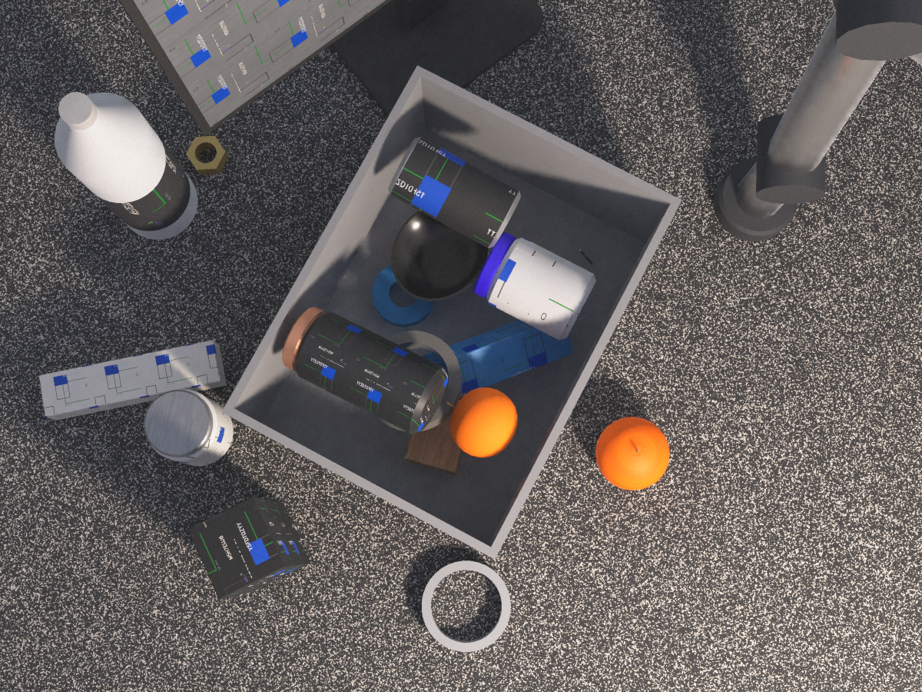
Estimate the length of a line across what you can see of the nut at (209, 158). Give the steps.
Real size ≈ 5.0 cm
Endpoints: (195, 137), (219, 173)
Size in the image = √((219 − 195)² + (173 − 137)²) = 43 px
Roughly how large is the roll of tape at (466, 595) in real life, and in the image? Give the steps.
Real size ≈ 9.5 cm
Endpoints: (466, 560), (466, 651)
Size in the image = 651 − 560 = 91 px
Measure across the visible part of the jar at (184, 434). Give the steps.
Real size ≈ 7.1 cm
Endpoints: (172, 459), (204, 396)
Size in the image = √((204 − 172)² + (459 − 396)²) = 71 px
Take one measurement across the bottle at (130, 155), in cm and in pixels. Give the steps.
Real size ≈ 8.8 cm
Endpoints: (94, 194), (154, 131)
Size in the image = √((154 − 94)² + (194 − 131)²) = 87 px
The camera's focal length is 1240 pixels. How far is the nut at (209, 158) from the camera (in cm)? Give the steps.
Distance from the camera = focal length × real size ÷ size in the image = 1240 × 5.0 ÷ 43 = 144.2 cm
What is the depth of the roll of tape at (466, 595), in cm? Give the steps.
Distance from the camera = focal length × real size ÷ size in the image = 1240 × 9.5 ÷ 91 = 129.5 cm
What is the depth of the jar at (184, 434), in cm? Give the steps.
Distance from the camera = focal length × real size ÷ size in the image = 1240 × 7.1 ÷ 71 = 124.0 cm
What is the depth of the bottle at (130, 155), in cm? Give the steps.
Distance from the camera = focal length × real size ÷ size in the image = 1240 × 8.8 ÷ 87 = 125.4 cm
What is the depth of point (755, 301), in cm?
139.6
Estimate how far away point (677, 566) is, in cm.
135.1
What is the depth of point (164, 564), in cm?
135.1
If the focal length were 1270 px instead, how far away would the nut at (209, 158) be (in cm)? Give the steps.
Distance from the camera = focal length × real size ÷ size in the image = 1270 × 5.0 ÷ 43 = 147.7 cm
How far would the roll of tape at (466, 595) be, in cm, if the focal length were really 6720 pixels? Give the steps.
Distance from the camera = focal length × real size ÷ size in the image = 6720 × 9.5 ÷ 91 = 701.5 cm
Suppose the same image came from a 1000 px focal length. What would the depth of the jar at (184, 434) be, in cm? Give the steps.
Distance from the camera = focal length × real size ÷ size in the image = 1000 × 7.1 ÷ 71 = 100.0 cm
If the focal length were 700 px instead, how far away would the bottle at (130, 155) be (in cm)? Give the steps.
Distance from the camera = focal length × real size ÷ size in the image = 700 × 8.8 ÷ 87 = 70.8 cm
